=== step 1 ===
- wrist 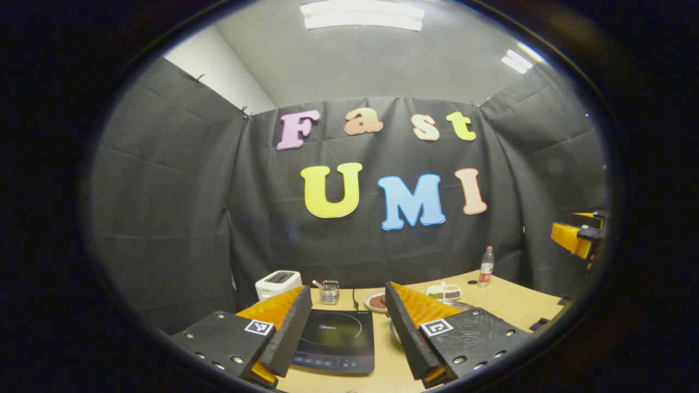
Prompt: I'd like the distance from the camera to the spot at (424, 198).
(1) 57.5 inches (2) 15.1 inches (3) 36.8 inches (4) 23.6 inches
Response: 3

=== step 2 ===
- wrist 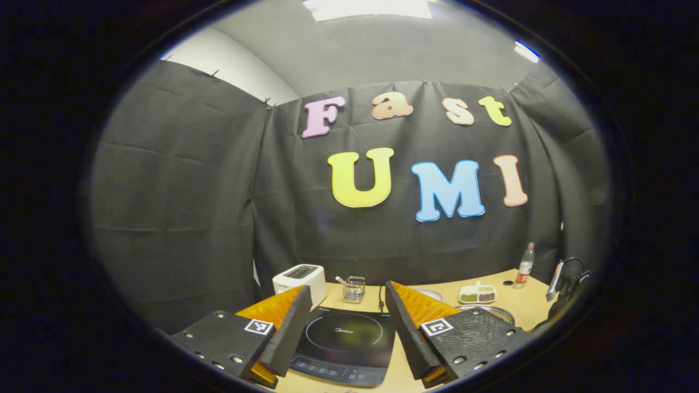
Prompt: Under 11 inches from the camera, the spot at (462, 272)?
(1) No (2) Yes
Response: 1

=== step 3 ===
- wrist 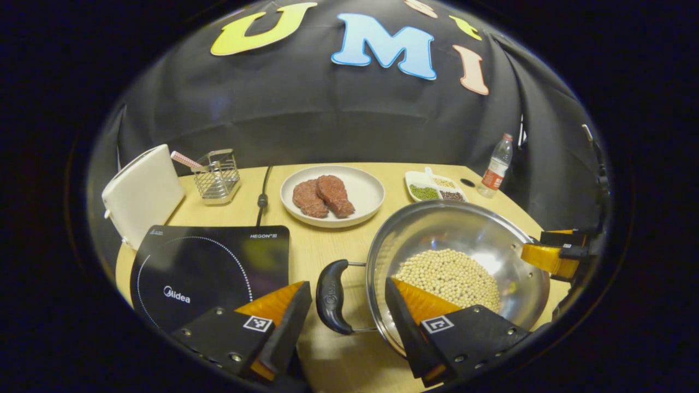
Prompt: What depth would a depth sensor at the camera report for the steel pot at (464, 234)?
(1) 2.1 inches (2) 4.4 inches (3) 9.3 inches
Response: 3

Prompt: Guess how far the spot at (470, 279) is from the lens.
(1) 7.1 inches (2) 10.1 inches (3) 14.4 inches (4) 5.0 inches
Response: 1

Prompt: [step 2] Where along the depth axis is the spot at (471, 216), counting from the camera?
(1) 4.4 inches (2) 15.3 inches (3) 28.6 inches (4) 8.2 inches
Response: 3

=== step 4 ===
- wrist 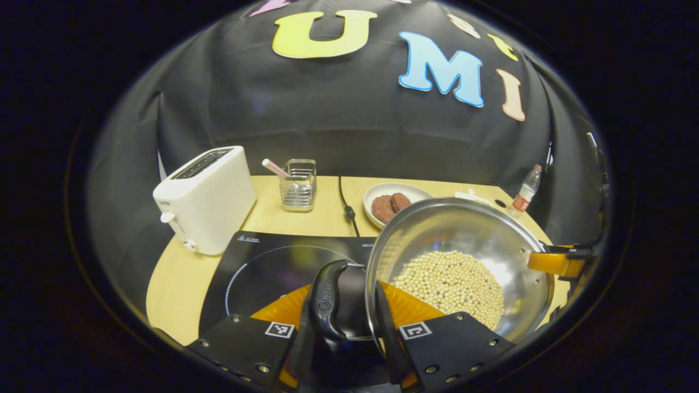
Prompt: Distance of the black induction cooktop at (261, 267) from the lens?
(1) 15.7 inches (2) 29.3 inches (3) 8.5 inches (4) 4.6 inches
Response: 3

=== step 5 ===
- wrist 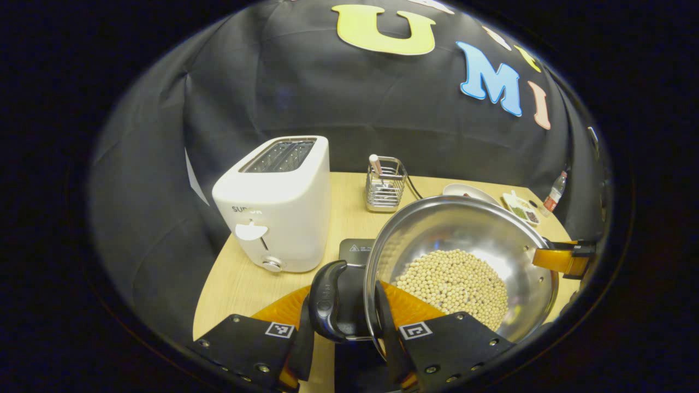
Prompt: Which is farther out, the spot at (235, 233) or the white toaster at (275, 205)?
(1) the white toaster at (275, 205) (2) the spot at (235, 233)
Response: 2

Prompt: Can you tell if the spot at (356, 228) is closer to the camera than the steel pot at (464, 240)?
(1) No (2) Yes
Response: 1

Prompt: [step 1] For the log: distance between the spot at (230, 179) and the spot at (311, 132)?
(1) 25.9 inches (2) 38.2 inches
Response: 1

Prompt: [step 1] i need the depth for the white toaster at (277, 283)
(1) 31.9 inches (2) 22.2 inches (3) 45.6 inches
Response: 2

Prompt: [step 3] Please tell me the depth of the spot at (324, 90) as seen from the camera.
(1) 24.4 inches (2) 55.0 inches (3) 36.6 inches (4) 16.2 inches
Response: 4

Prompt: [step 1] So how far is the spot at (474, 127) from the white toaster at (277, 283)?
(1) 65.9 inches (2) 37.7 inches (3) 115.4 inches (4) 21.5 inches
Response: 1

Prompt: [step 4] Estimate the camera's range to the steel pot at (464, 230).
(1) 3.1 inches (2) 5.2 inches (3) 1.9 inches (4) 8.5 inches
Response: 4

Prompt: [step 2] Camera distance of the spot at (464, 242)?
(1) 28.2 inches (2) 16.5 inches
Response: 1

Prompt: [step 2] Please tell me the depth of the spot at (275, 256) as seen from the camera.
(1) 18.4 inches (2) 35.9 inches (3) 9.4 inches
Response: 2

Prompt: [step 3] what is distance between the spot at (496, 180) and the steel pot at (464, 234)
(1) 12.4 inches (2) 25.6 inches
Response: 1

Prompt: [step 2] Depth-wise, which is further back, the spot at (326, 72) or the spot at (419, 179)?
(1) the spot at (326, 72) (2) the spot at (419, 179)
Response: 1

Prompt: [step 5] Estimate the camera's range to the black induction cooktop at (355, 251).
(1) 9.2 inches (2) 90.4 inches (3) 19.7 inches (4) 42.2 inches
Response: 1

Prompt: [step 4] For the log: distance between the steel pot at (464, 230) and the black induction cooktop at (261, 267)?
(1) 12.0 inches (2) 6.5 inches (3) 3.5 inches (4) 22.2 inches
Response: 1

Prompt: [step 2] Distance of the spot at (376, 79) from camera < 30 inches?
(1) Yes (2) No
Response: 2

